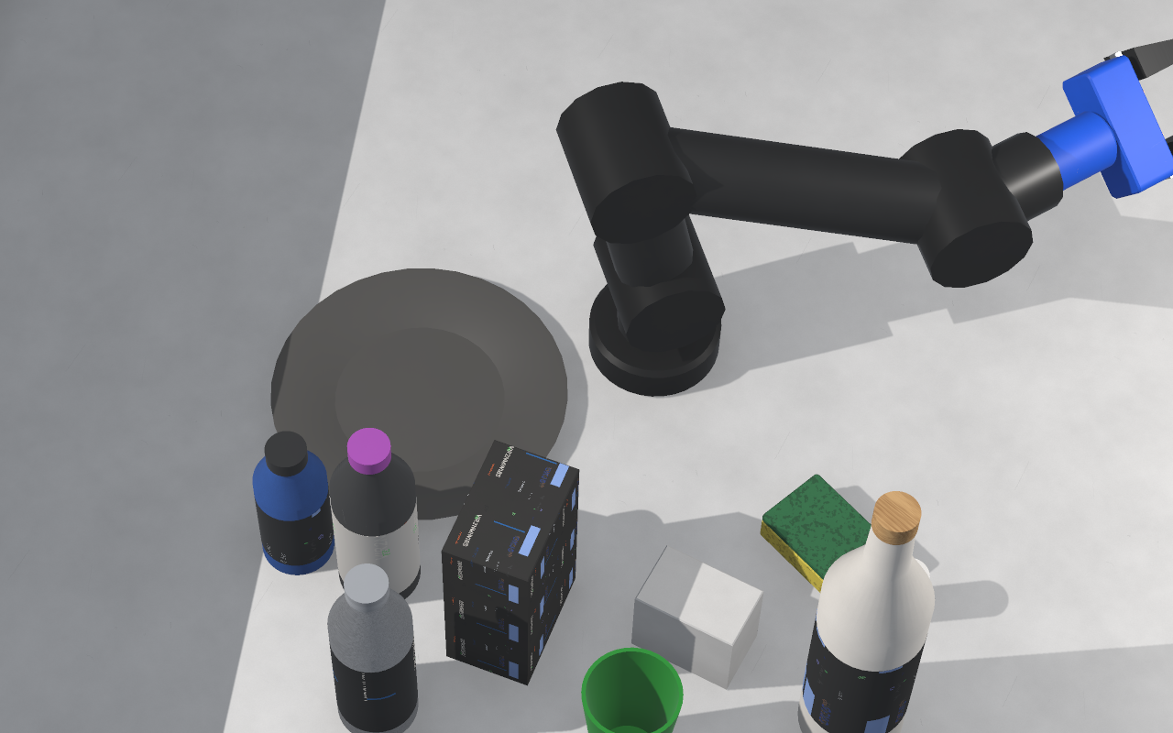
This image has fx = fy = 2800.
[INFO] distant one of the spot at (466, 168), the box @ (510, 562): The spot at (466, 168)
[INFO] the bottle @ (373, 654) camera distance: 6.2 ft
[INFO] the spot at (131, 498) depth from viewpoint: 6.9 ft
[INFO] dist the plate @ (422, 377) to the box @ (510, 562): 1.0 ft
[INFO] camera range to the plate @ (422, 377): 7.1 ft
